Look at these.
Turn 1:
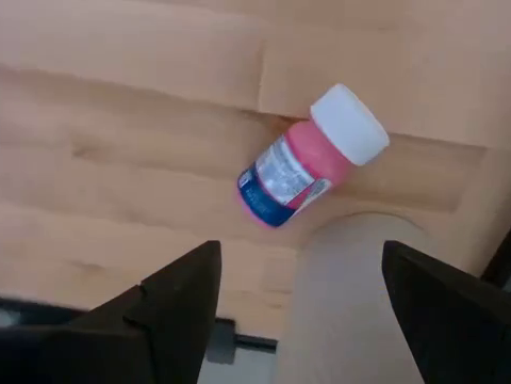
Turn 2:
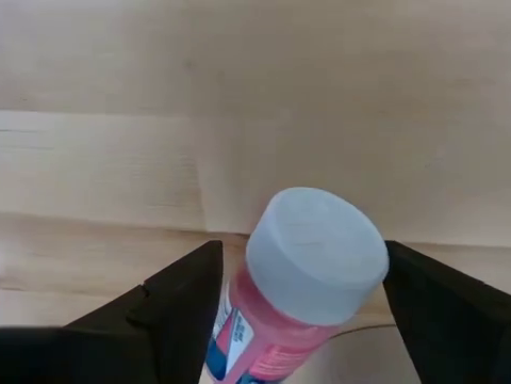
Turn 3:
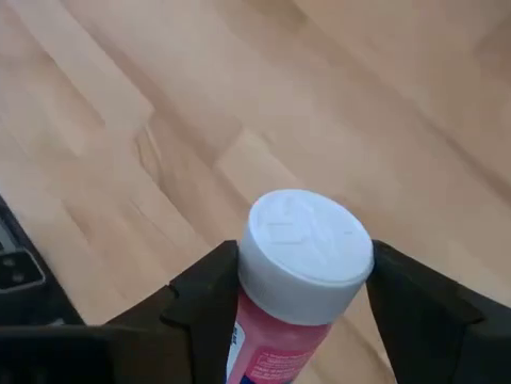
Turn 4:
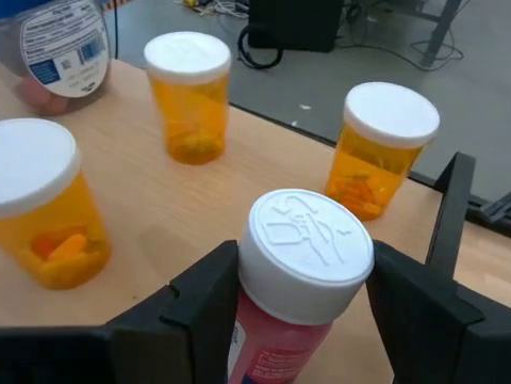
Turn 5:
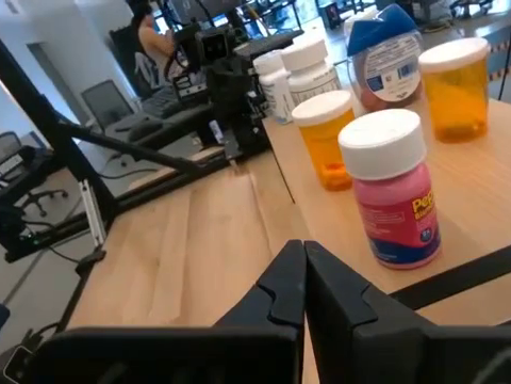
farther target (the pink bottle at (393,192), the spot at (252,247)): spot at (252,247)
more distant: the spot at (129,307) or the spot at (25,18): spot at (25,18)
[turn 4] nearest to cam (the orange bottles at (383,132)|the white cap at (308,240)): white cap
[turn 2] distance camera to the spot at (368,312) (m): 0.152
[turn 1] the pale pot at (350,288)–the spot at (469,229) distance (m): 0.106
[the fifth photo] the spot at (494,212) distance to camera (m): 0.189
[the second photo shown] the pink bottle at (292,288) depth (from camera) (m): 0.093
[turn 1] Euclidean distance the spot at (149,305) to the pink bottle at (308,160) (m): 0.111
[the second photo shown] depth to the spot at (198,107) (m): 0.100
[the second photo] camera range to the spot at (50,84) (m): 0.101
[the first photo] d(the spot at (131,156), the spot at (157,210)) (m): 0.041
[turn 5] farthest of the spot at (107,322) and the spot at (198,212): spot at (198,212)
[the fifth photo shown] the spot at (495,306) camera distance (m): 0.146
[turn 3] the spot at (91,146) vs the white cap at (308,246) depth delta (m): 0.246
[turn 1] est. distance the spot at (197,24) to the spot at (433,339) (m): 0.164
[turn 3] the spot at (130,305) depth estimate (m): 0.314
